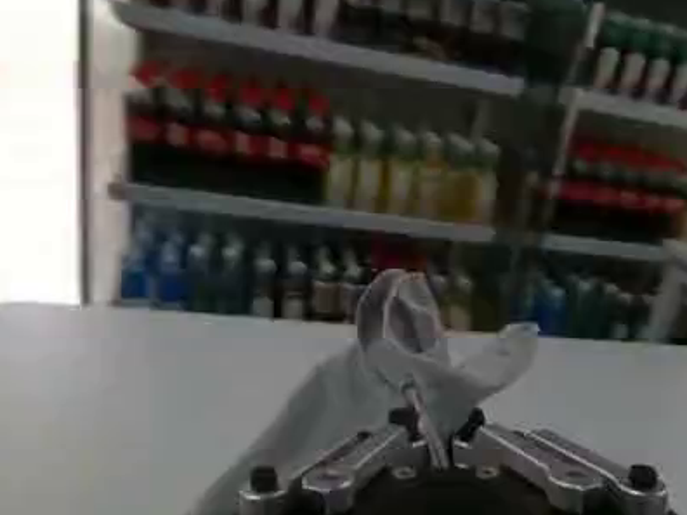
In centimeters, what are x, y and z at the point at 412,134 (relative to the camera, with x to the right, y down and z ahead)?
(16.6, -29.2, 136.5)

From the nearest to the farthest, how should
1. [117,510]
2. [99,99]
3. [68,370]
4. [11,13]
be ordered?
[117,510], [68,370], [99,99], [11,13]

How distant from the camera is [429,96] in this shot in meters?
1.626

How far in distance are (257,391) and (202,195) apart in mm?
868

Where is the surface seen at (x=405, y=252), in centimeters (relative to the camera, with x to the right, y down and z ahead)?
(16.2, -1.3, 147.7)

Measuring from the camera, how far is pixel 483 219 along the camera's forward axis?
139.9cm

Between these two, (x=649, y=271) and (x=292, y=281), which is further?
(x=649, y=271)

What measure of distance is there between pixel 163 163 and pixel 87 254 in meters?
0.251

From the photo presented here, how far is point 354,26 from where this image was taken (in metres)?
1.300

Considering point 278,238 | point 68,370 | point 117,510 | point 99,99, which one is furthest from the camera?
point 278,238

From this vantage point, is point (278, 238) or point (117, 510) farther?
point (278, 238)

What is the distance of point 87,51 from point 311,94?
0.512 metres

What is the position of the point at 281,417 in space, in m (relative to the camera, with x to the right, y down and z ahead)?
(-0.044, 0.117, 0.420)

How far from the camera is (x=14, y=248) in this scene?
1.938m

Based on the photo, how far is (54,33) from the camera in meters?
1.765

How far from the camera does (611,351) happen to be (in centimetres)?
63.9

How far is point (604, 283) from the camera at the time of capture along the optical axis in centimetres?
153.4

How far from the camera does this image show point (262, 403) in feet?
1.500

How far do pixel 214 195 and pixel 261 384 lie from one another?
0.852 metres

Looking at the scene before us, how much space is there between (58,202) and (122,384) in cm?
164.3

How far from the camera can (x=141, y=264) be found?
1.347 m

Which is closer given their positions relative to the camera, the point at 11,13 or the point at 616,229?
the point at 616,229

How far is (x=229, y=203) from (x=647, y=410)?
974 mm
